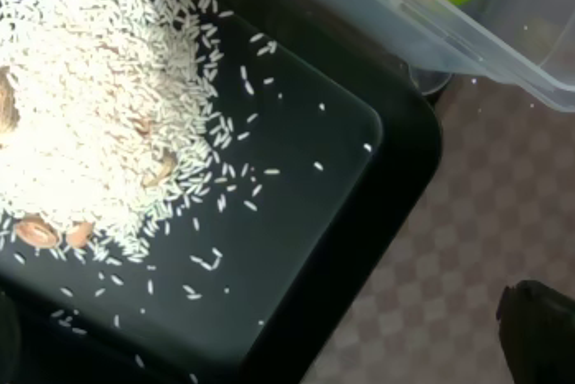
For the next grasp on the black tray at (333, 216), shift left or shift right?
Right.

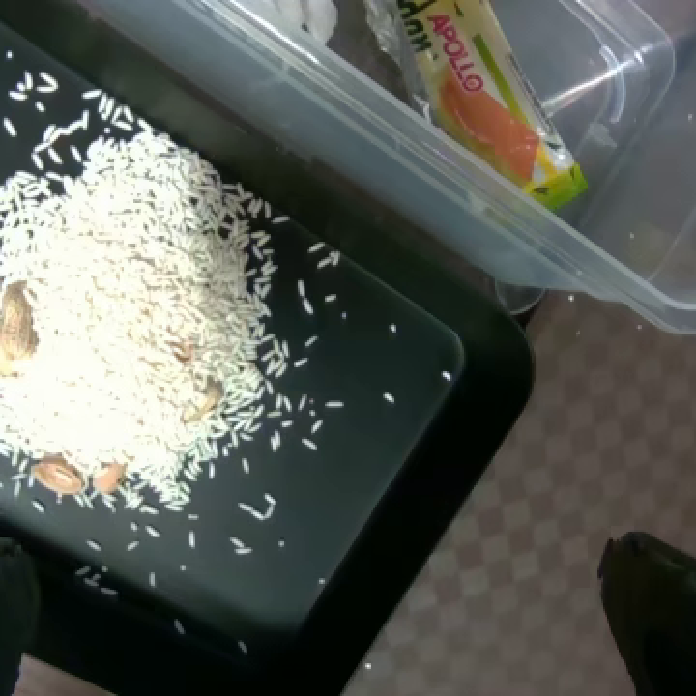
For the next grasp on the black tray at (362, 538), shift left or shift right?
Right.

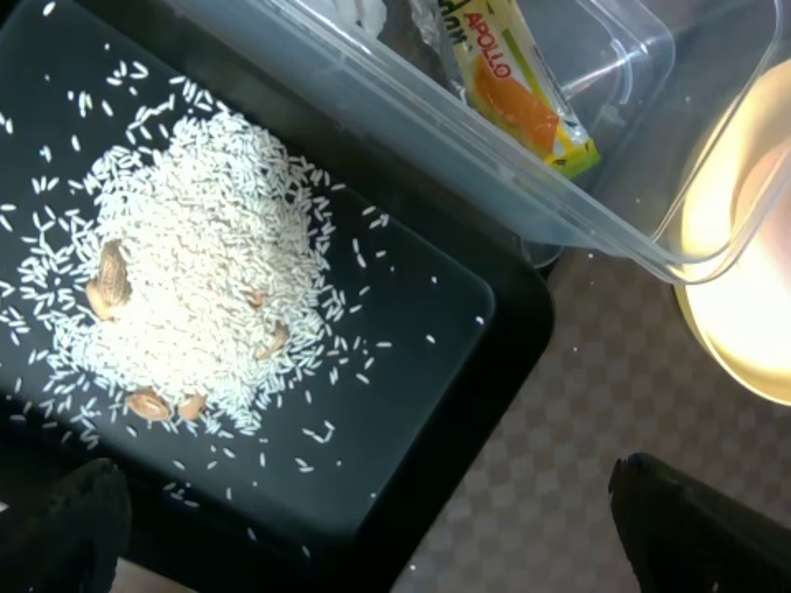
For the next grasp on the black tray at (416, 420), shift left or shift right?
Right.

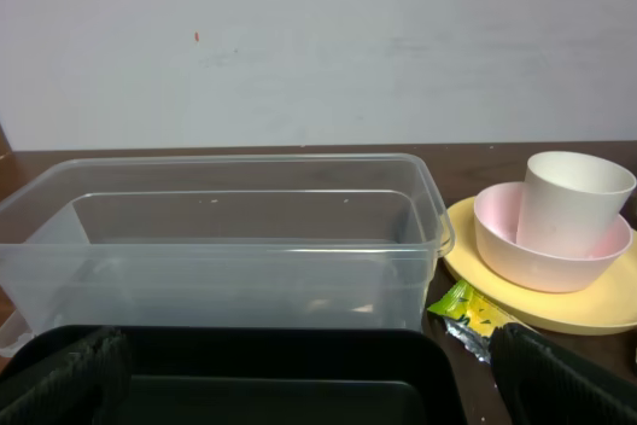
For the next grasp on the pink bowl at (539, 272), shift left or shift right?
Right.

